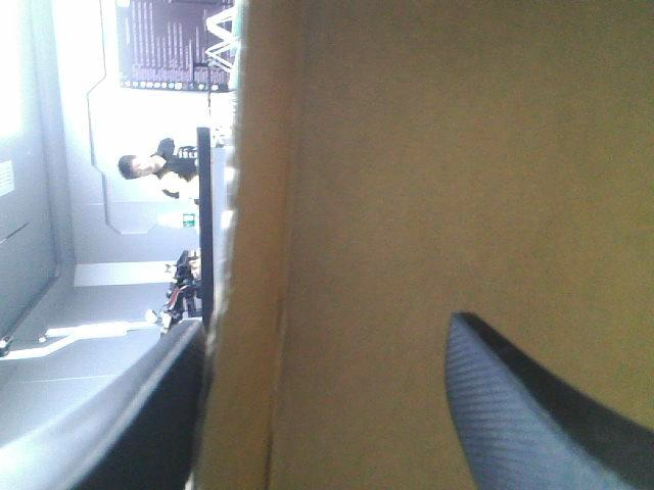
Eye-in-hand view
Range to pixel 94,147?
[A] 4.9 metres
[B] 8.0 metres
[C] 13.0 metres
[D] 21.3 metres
A

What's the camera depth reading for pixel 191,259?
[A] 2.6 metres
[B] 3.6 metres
A

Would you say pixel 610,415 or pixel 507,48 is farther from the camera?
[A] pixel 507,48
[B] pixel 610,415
A

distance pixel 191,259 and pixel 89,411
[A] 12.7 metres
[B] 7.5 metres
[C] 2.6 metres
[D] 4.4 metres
C

